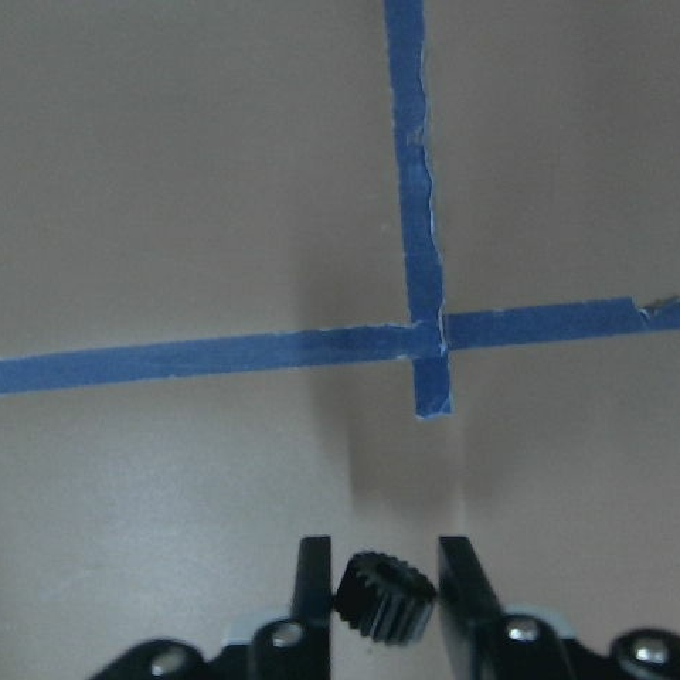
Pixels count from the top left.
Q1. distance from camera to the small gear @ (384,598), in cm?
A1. I'd say 14.3 cm.

